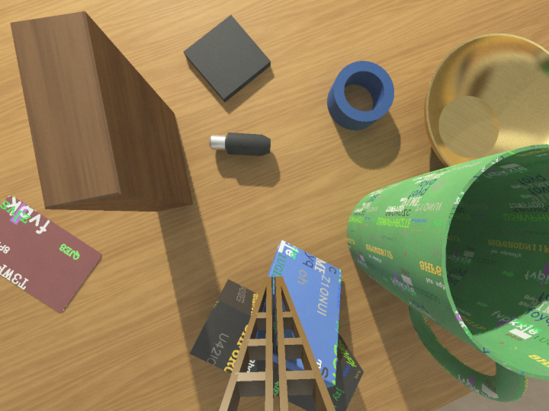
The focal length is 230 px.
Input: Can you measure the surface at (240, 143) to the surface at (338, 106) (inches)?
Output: 3.2 inches
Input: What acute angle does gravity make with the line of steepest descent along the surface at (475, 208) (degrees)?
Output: 3 deg
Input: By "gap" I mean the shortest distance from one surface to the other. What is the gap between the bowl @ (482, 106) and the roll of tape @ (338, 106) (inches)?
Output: 0.8 inches
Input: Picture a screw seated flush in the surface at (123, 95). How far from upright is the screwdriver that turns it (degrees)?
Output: 90 deg
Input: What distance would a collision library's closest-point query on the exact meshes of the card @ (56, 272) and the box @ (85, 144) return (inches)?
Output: 2.1 inches
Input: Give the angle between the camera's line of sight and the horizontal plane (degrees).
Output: 86 deg
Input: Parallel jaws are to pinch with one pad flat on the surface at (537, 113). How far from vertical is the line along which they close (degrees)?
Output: 42 deg
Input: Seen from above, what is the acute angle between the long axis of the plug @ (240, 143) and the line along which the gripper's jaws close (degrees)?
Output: 4 deg
